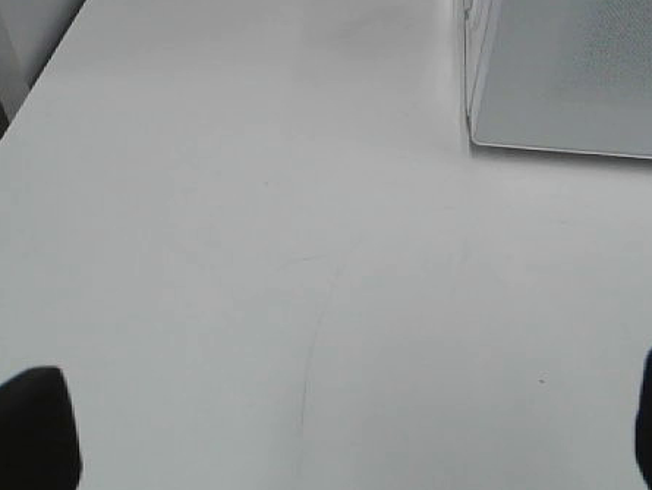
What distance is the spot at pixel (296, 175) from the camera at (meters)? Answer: About 0.529 m.
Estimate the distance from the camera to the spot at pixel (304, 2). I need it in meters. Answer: About 0.688 m.
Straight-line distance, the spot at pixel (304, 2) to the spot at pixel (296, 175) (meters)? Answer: About 0.238 m.
